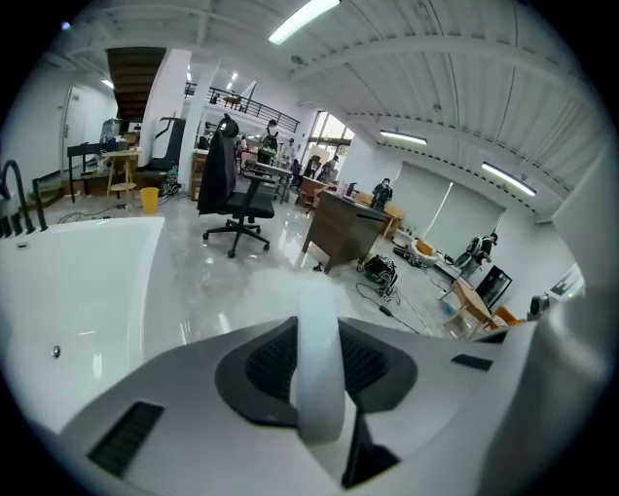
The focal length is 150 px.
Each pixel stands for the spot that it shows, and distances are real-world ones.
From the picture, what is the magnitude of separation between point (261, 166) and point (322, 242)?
2230 millimetres

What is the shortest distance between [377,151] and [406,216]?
8.264 feet

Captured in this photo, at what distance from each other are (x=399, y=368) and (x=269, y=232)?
192.4cm

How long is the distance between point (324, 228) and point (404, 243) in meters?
3.500

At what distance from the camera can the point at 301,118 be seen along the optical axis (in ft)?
19.517

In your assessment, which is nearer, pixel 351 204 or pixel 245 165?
pixel 351 204

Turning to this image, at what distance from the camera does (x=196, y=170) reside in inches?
78.60

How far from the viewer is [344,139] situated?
17.712 feet

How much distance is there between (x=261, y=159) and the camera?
2.744 meters

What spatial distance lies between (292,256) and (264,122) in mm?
7713

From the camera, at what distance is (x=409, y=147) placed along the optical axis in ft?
11.223

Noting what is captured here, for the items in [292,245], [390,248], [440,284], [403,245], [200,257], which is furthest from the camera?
[403,245]

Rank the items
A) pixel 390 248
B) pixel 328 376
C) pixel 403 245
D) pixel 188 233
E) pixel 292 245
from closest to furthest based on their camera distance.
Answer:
1. pixel 328 376
2. pixel 188 233
3. pixel 292 245
4. pixel 390 248
5. pixel 403 245

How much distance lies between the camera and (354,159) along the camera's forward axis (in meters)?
4.970

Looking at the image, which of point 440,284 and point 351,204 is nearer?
point 351,204

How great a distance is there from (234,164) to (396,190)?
186.39 inches

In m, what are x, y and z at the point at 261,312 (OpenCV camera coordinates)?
(-0.307, 0.411, 0.872)

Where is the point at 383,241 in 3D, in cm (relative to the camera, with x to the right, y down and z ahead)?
(196.7, -17.9, 364.1)

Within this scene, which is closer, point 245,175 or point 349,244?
point 245,175

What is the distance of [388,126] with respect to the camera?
279.3 cm

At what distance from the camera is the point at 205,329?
2.083ft

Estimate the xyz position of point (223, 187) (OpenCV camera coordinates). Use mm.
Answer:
(-655, -460, 980)

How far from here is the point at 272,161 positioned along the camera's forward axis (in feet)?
9.310
